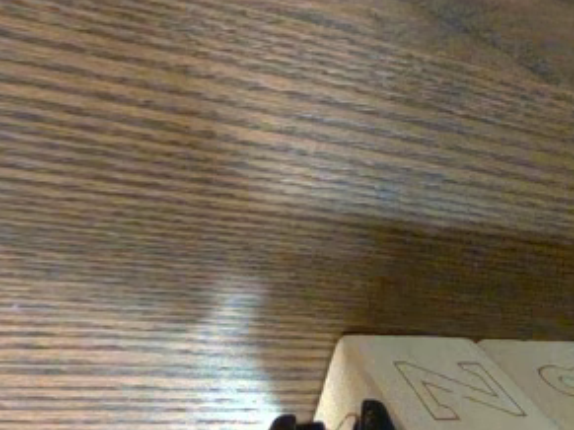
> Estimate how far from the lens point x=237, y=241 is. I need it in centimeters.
It's about 10.4 cm away.
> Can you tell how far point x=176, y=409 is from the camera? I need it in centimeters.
I'd estimate 11.3 cm.
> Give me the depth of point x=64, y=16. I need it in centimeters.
Maybe 8.5 cm.
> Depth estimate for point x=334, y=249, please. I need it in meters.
The camera is 0.110 m from point x=334, y=249.
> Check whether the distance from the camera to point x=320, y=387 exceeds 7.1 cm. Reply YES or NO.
YES
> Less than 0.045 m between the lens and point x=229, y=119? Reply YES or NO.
NO
